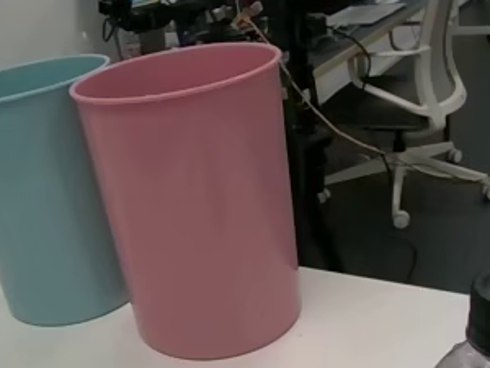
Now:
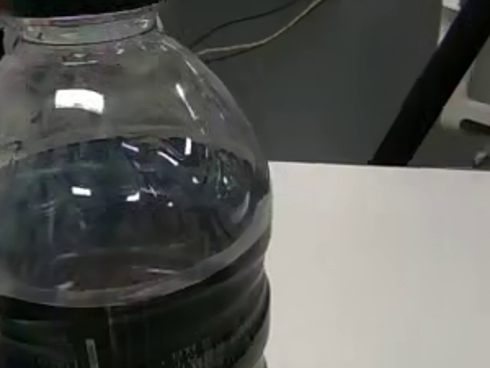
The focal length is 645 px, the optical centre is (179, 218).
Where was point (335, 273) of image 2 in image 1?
out of view
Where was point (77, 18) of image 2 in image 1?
out of view
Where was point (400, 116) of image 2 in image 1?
out of view
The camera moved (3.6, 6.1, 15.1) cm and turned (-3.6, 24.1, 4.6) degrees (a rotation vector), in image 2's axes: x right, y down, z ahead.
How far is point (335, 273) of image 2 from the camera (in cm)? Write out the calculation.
In image 1: out of view, so can't triangulate
Depth by eye: about 31.2 cm
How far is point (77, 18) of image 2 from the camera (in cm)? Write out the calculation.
In image 1: out of view, so can't triangulate
Depth by eye: about 10.5 cm
